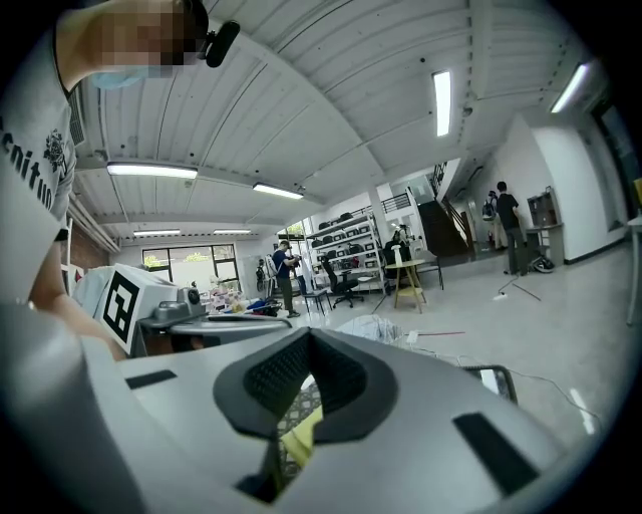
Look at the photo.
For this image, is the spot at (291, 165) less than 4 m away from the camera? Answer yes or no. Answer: yes
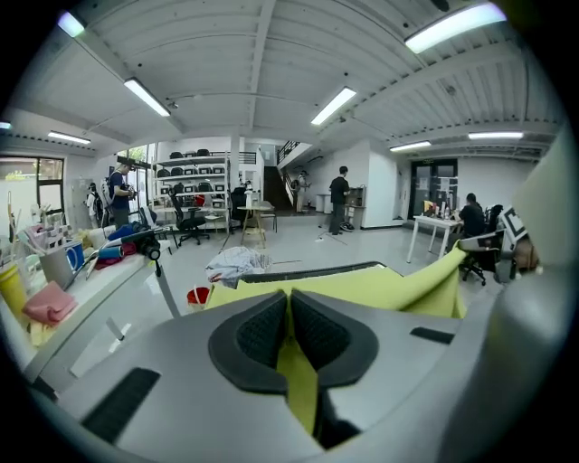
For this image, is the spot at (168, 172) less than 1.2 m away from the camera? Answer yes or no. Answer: no
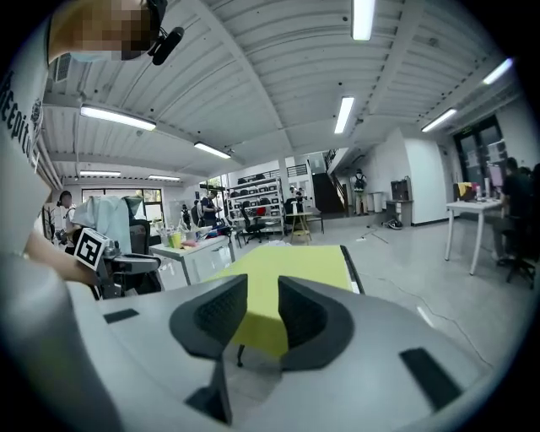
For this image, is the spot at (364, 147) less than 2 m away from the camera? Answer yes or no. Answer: no
